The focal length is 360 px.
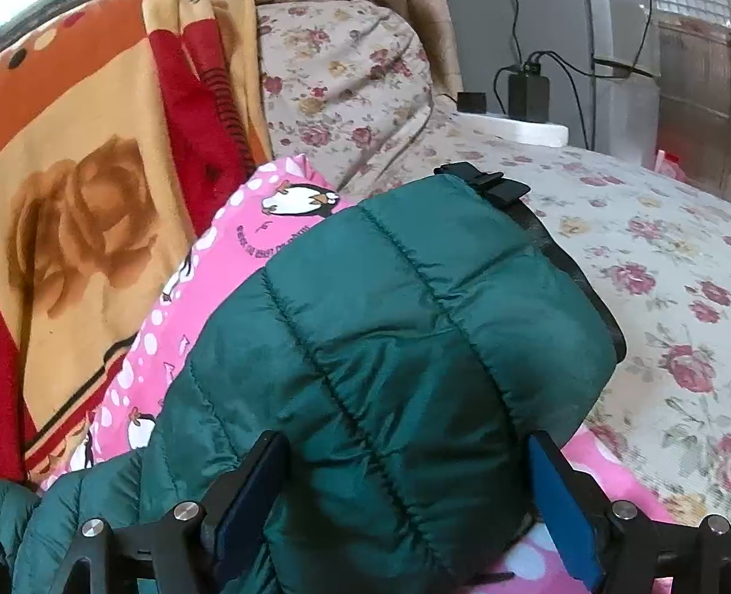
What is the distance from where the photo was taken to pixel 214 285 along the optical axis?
201mm

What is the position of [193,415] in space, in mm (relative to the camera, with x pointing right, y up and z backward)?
(-75, -48, -137)

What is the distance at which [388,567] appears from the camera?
79 mm

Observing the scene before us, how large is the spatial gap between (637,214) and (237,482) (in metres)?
0.293

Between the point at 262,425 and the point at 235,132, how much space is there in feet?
0.825

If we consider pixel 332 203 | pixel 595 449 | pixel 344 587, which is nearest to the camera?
pixel 344 587

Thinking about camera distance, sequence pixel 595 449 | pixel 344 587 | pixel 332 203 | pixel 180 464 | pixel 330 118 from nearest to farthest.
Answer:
pixel 344 587 < pixel 595 449 < pixel 180 464 < pixel 332 203 < pixel 330 118

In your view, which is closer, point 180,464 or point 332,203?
point 180,464

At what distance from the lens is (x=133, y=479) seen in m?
0.151

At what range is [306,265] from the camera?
0.134m

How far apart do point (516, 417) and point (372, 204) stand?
9.4 centimetres

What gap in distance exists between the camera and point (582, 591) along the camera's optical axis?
6.1 cm

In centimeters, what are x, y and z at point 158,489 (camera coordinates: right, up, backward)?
(-10.4, -8.8, -13.6)

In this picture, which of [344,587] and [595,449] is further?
[595,449]

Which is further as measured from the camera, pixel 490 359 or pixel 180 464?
pixel 180 464

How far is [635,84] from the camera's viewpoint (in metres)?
0.497

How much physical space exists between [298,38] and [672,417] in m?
0.463

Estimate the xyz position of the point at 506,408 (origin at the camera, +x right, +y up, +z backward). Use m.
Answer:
(0.040, -0.031, -0.094)

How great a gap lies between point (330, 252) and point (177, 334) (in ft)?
0.447

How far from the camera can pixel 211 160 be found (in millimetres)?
261

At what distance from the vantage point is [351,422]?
9.9cm

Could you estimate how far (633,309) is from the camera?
14.7 cm

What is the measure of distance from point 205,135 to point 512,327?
276mm
